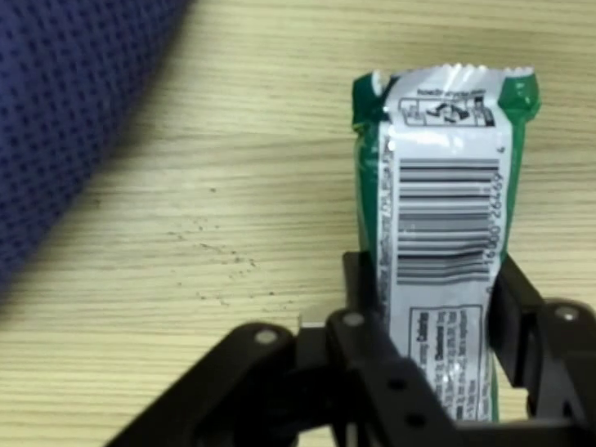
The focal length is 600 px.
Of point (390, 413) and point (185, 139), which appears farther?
point (185, 139)

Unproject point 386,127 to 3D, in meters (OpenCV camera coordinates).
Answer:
(0.021, -0.023, 0.140)

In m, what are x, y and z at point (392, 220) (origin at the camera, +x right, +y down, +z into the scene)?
(0.023, -0.001, 0.146)

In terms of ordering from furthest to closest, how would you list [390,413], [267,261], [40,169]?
[267,261]
[40,169]
[390,413]

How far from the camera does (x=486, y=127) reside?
140mm

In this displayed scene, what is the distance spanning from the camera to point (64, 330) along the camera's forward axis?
0.238 metres

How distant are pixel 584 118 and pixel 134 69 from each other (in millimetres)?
157

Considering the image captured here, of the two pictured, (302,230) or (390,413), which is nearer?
(390,413)

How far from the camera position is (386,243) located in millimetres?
148

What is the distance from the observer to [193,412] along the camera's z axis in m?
0.098

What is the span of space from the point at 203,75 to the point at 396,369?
14.4 centimetres

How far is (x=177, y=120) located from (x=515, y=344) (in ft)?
0.453

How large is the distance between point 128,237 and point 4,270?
52 mm

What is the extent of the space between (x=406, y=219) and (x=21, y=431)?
196 mm

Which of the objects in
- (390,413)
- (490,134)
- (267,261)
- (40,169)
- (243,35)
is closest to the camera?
(390,413)

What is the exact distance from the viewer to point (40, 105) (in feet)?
0.519

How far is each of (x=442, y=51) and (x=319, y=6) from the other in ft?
0.151

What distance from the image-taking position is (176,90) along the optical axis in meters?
0.213

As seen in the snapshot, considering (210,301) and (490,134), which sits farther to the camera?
(210,301)

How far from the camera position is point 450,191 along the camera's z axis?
5.67 inches

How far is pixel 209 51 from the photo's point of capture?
209mm

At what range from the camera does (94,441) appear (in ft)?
0.827

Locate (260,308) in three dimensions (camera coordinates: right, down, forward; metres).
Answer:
(-0.015, 0.034, 0.236)
